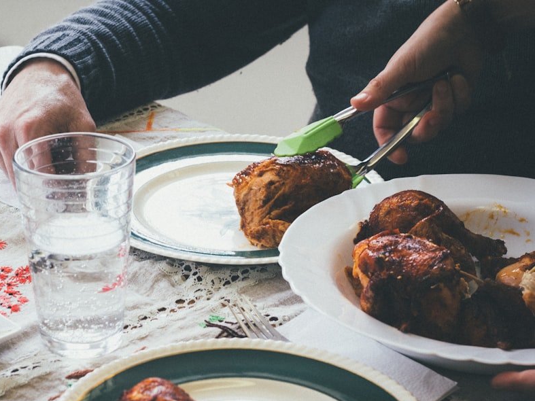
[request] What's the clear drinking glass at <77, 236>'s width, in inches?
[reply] 2.8 inches
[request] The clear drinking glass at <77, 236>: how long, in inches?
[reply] 6.2 inches
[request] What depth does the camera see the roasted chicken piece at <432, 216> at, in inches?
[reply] 33.6 inches
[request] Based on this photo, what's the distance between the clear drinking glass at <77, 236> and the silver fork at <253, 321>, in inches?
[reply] 6.0 inches
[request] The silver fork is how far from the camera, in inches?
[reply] 32.4 inches
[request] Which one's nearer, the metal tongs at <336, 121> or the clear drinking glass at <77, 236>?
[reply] the clear drinking glass
